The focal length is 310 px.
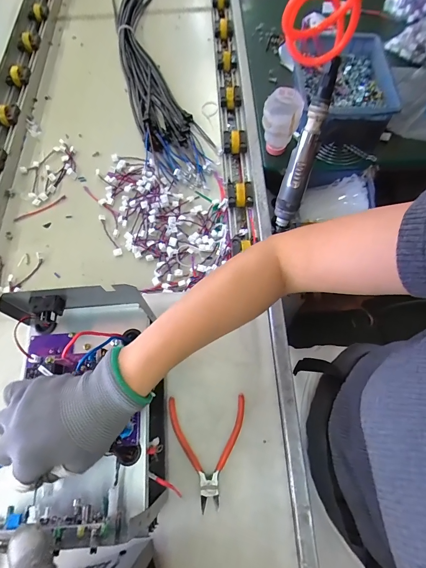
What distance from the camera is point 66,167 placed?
74.4cm

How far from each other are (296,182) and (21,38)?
921 millimetres

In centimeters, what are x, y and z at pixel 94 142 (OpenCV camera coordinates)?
(-29.7, -35.4, 78.4)

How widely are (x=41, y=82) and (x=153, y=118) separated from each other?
37.6cm

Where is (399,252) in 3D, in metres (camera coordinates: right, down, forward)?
(0.135, -0.023, 0.225)

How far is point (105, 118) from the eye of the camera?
2.718 feet

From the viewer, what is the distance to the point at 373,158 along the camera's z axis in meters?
0.617

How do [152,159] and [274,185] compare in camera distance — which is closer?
[274,185]

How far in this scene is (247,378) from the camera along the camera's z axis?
1.567 feet

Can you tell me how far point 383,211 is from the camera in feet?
0.863

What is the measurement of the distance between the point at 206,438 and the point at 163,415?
7.0 cm

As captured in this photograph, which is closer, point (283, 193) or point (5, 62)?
point (283, 193)

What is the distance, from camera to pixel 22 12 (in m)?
0.931

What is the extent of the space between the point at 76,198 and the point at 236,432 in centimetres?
59.7

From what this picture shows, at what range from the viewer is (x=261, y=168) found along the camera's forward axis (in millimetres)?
627

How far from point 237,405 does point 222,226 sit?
352 millimetres

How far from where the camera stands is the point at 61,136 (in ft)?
2.580

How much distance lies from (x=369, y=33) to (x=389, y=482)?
78.4cm

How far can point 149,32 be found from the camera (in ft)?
3.421

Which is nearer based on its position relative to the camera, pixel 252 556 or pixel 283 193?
pixel 252 556

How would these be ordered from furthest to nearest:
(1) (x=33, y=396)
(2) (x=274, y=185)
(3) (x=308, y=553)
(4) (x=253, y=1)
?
(4) (x=253, y=1), (2) (x=274, y=185), (3) (x=308, y=553), (1) (x=33, y=396)

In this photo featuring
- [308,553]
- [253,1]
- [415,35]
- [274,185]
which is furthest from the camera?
[253,1]

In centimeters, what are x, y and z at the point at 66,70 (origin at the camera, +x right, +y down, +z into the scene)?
(-42.2, -61.6, 90.1)
